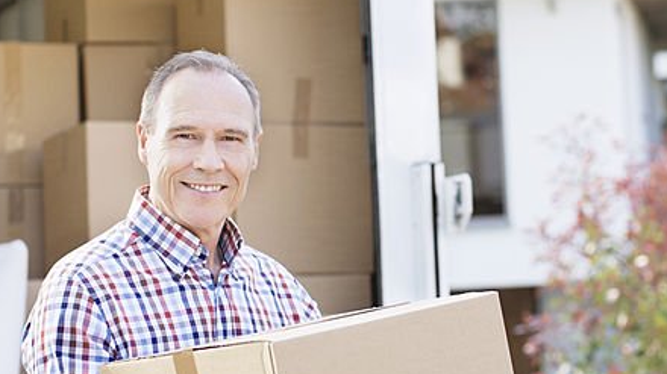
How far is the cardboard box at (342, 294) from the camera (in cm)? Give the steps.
Edges: (301, 282), (372, 282)
Physical span ≈ 19.4 cm
Span in pixels = 372 − 301 = 71 px
Focal length ≈ 1740 px
Distance from the camera = focal length × physical span / span in pixels = 1740 × 19.4 / 71 = 475.4 cm
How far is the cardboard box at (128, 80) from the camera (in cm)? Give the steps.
Edges: (80, 53), (171, 53)
Physical span ≈ 28.9 cm
Span in pixels = 171 − 80 = 91 px
Distance from the camera = focal length × physical span / span in pixels = 1740 × 28.9 / 91 = 552.6 cm
